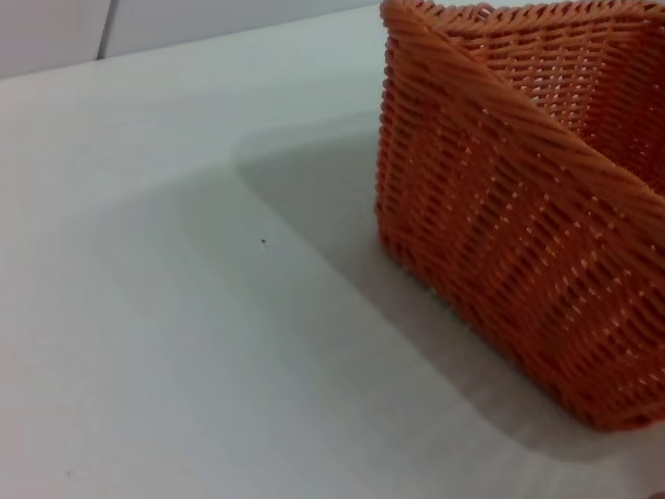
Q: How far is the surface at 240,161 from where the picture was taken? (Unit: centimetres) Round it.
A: 37
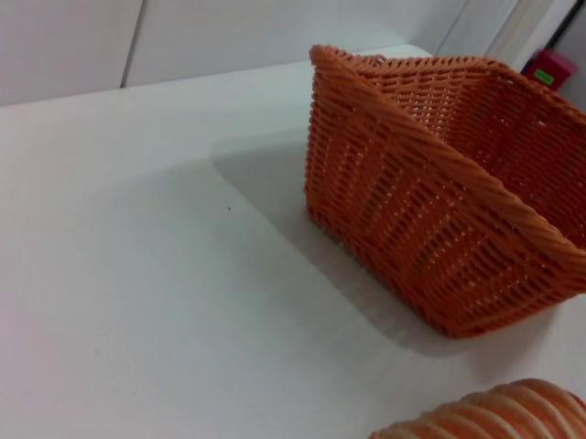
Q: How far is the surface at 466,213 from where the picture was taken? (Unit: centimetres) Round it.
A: 26
